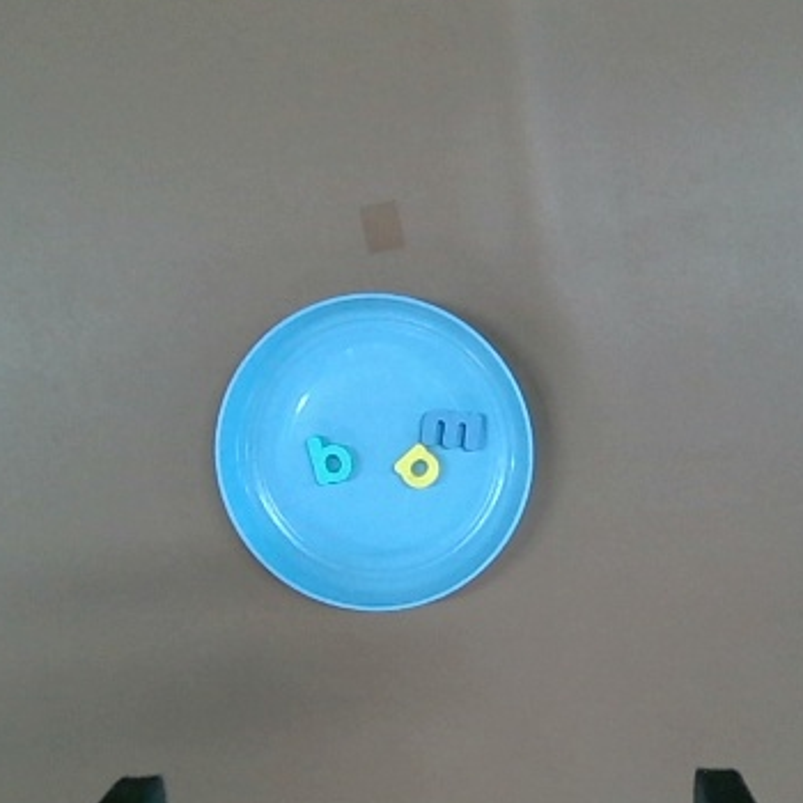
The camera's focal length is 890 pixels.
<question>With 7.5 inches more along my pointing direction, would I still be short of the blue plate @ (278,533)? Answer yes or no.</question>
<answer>Yes</answer>
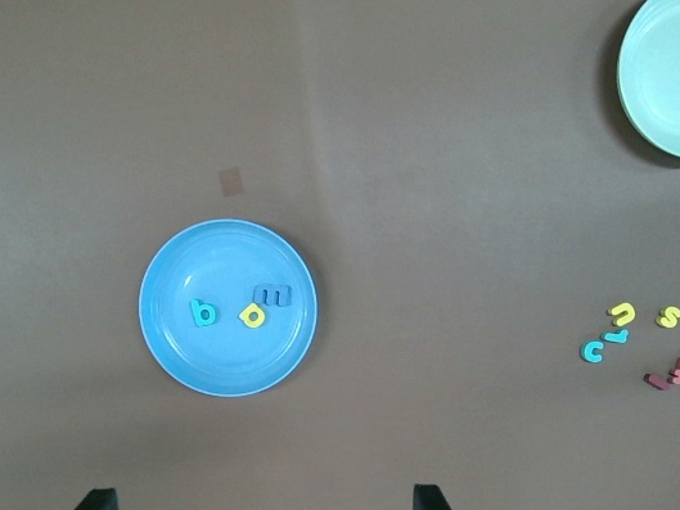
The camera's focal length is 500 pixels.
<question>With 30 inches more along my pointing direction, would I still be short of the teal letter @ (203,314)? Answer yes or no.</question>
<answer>No</answer>
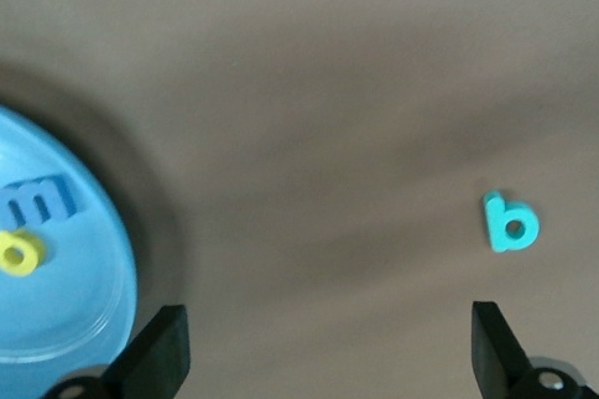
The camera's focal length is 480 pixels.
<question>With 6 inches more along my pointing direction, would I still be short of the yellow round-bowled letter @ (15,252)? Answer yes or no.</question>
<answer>No</answer>
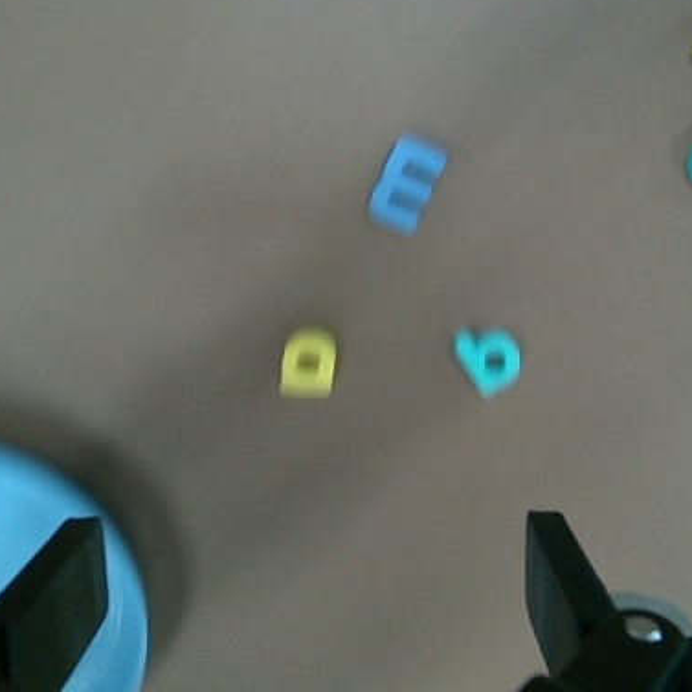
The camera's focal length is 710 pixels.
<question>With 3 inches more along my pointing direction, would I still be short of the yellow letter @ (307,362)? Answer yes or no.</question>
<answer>Yes</answer>
